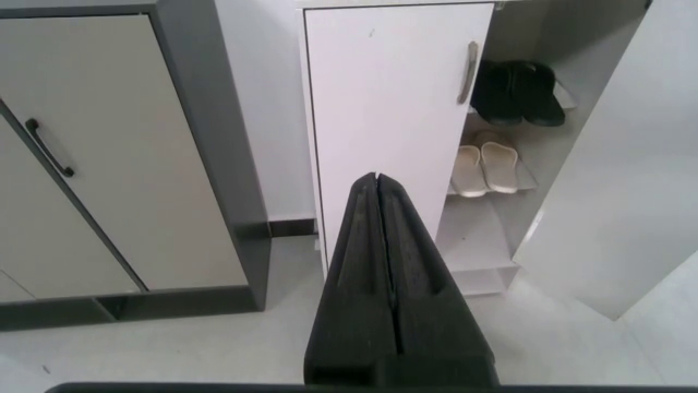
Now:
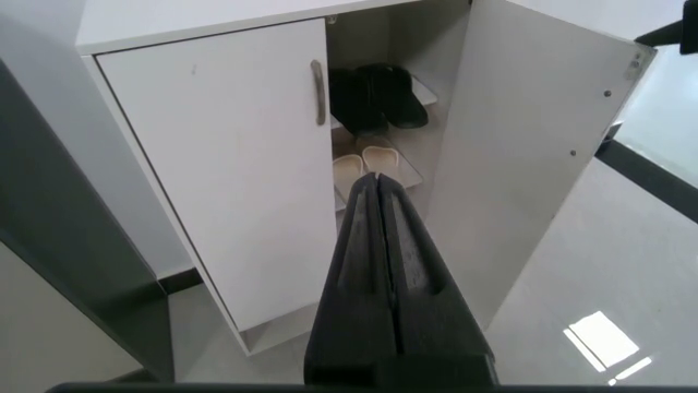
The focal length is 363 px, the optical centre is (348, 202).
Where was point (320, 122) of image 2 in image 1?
[460, 101]
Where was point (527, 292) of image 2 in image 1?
[621, 329]
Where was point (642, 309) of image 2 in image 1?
out of view
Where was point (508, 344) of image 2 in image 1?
[587, 373]
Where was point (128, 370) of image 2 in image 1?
[238, 283]
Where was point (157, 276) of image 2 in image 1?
[269, 218]
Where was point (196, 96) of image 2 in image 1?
[368, 57]
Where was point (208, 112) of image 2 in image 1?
[373, 73]
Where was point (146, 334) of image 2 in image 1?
[254, 261]
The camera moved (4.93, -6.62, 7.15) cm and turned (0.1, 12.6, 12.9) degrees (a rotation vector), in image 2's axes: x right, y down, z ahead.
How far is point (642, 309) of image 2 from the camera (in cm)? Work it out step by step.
In image 1: out of view, so can't triangulate
Depth ≈ 104.9 cm
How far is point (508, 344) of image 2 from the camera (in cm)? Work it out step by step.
In image 1: (587, 373)
Lens distortion: small
With the camera's turn undone = (587, 373) rotated by (-0.1, -12.6, -12.9) degrees = (513, 311)
Parallax in y = 311 − 344 = -33 px
Pixels from centre = 311 − 202 = 109 px
Depth = (focal length × move down − pixels from centre × move ahead) ÷ parallax = (363 × (-6.62) − 109 × 7.15) ÷ (-33) = (-2403.06 − 779.35) ÷ (-33) = -3182.41 ÷ (-33) = 96.4 cm
